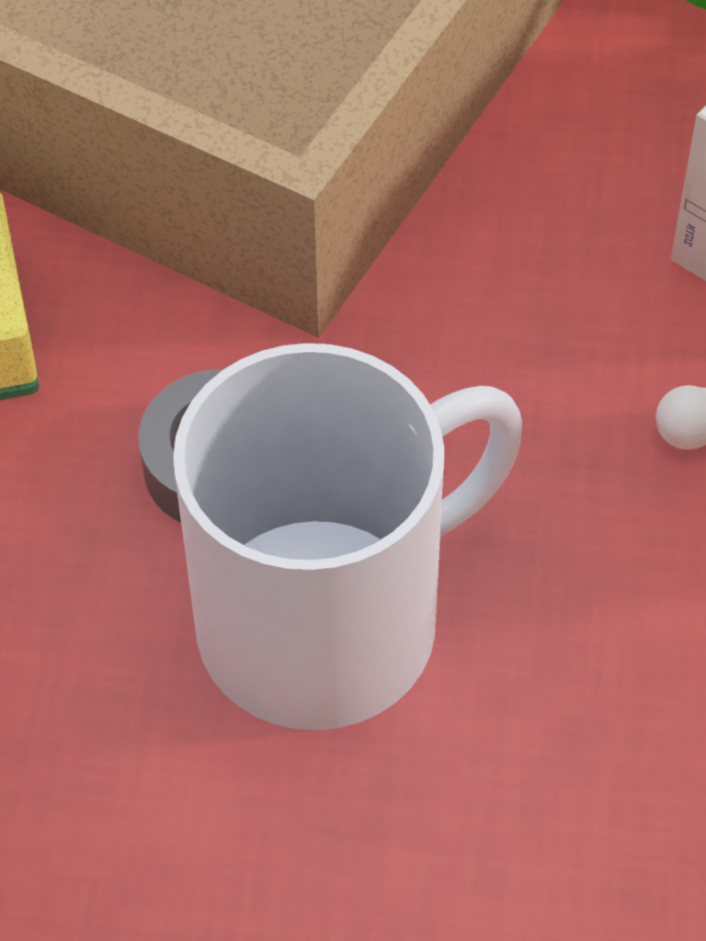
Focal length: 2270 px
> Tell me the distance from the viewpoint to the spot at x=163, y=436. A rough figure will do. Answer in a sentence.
Seen from the camera, the spot at x=163, y=436 lies at a depth of 30 in.
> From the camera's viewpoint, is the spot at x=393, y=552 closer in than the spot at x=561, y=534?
Yep
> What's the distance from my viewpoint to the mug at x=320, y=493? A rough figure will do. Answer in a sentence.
From the lens, the mug at x=320, y=493 is about 29 in away.
